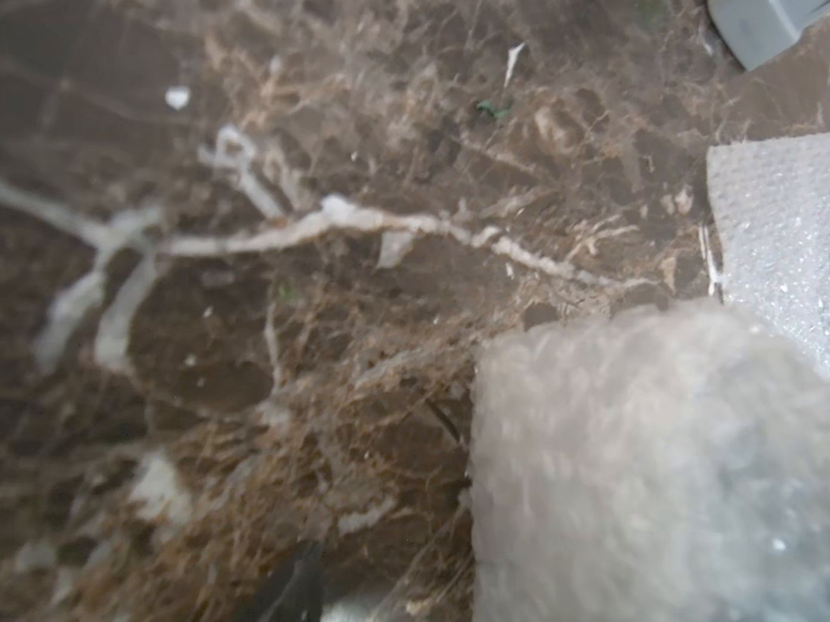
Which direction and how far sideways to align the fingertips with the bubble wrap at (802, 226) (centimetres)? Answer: Right: 22.3 centimetres.
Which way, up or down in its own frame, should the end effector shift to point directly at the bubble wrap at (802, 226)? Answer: Up.
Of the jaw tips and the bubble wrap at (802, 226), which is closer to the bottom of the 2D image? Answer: The jaw tips.
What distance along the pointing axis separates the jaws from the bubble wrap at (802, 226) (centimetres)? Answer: 19.7 centimetres.
